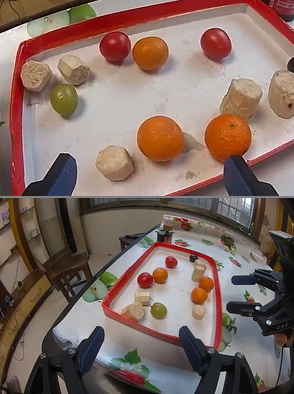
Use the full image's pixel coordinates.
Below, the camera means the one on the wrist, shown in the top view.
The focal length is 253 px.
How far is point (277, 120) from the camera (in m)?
0.210
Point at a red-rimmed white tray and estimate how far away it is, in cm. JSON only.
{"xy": [16, 104], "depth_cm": 20.5}
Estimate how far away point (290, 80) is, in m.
0.203
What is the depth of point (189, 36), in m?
0.291
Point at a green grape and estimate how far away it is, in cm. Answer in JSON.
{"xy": [63, 99], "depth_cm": 21.1}
